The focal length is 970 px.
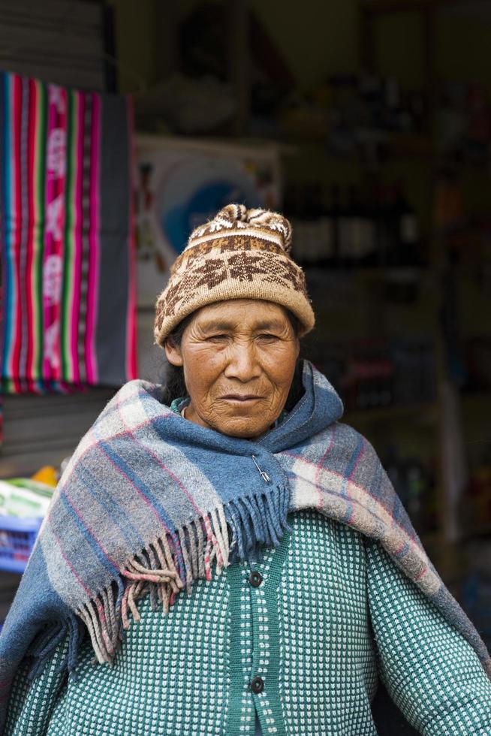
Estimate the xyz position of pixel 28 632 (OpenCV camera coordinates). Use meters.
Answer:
(-0.36, 0.44, 1.61)

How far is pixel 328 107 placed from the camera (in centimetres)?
438

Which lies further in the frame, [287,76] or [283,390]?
[287,76]

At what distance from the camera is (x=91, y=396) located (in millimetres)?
3162

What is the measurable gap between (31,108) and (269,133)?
1.30m

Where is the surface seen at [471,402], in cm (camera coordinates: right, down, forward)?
(128, 19, 550)

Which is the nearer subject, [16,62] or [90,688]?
[90,688]

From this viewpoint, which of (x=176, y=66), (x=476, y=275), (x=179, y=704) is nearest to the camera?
(x=179, y=704)

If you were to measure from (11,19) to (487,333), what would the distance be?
345 cm

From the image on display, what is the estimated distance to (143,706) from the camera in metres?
1.52

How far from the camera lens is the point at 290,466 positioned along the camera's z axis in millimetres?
1622

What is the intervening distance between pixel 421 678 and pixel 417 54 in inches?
169

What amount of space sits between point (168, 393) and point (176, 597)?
0.40m

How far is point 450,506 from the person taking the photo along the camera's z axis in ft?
15.6

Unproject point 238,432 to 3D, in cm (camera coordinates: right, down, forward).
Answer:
(-1, 11, 162)

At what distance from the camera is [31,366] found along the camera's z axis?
296 cm

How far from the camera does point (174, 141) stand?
331 cm

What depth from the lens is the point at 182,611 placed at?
1542mm

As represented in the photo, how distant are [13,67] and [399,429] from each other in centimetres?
294

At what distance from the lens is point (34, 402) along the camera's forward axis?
3043 mm

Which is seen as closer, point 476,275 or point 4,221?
point 4,221

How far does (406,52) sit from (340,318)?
1485 millimetres

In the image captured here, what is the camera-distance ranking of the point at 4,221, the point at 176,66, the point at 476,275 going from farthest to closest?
the point at 476,275 → the point at 176,66 → the point at 4,221
